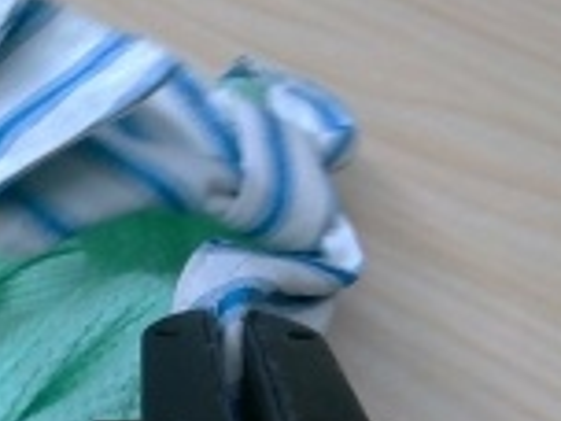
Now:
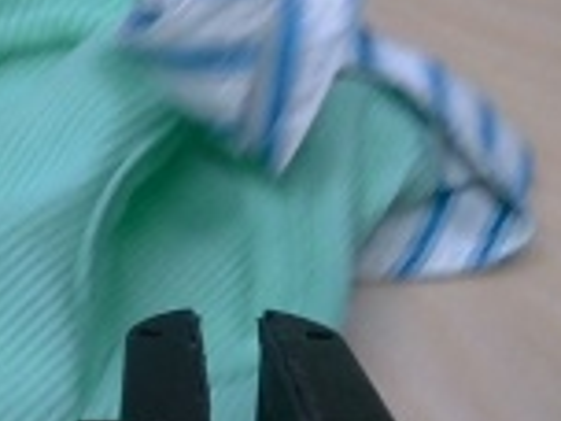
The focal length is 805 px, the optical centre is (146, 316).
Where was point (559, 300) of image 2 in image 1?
[378, 356]
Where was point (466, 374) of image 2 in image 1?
out of view
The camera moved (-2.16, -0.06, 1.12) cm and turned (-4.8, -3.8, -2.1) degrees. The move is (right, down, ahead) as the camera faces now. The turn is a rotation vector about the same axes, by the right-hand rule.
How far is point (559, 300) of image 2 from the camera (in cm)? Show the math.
Same point in image 1: (378, 356)
Lens distortion: small
With the camera's turn undone = (378, 356) rotated by (4.8, 3.8, 2.1) degrees = (436, 298)
Disparity in x = 436 - 559 = -123 px
Pixels from centre = 436 - 146 = 290 px
Depth = (focal length * move right - pixels from centre * move ahead) / disparity = (805 * (-2.16) - 290 * 1.12) / (-123) = (-1738.8 - 324.8) / (-123) = -2063.6 / (-123) = 16.8 cm
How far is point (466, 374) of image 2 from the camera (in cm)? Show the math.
Same point in image 1: out of view, so can't triangulate
Depth ~ 15.9 cm
